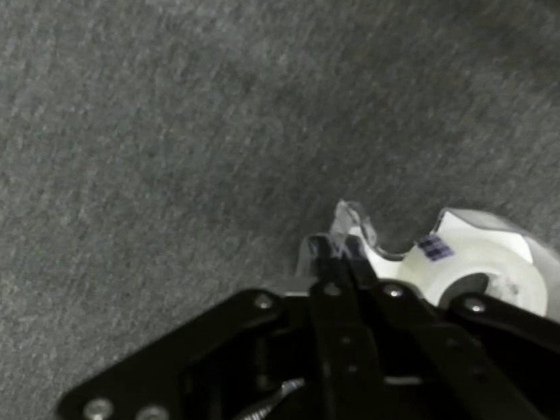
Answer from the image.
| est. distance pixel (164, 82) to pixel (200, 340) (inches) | 3.5 |
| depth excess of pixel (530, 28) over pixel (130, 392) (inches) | 2.8 |
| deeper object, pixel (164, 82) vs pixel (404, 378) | pixel (164, 82) |
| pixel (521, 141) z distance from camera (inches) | 6.7 |
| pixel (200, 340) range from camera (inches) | 4.0 |
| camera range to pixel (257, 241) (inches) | 6.8 |
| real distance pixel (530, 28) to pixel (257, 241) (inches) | 4.3 |
